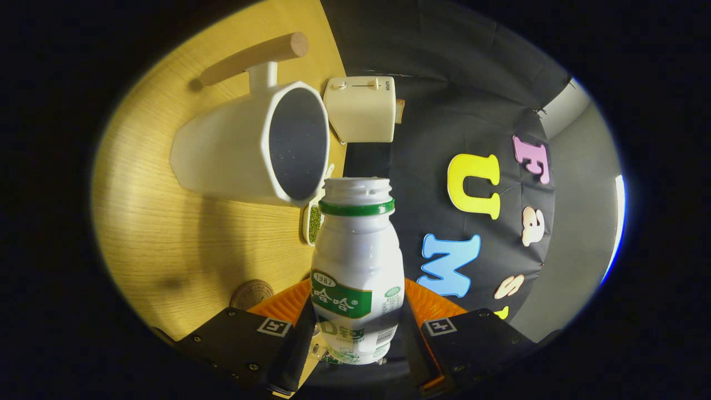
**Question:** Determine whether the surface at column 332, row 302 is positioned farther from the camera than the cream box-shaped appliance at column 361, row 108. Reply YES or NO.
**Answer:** NO

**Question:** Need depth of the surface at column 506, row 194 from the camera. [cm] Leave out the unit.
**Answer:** 75.2

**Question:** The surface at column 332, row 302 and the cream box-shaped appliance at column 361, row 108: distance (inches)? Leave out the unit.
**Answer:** 15.4

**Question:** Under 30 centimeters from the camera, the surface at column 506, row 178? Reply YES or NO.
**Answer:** NO

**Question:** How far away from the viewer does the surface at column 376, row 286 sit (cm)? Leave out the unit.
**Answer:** 8.6

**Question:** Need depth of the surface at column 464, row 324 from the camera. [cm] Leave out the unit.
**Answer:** 6.1

